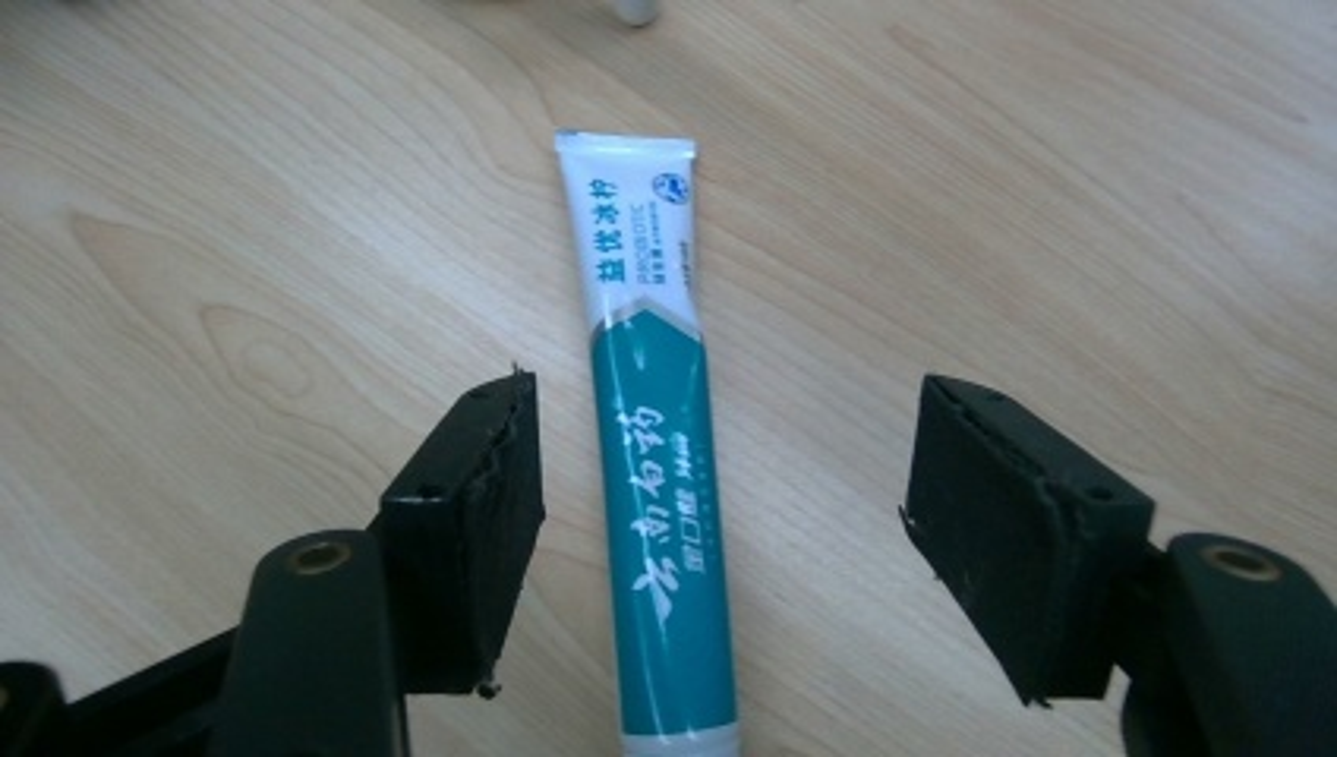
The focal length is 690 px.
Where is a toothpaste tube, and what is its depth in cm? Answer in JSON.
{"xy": [629, 171], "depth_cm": 21.6}
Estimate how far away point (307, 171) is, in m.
0.226
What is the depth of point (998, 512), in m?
0.079
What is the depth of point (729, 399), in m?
0.210
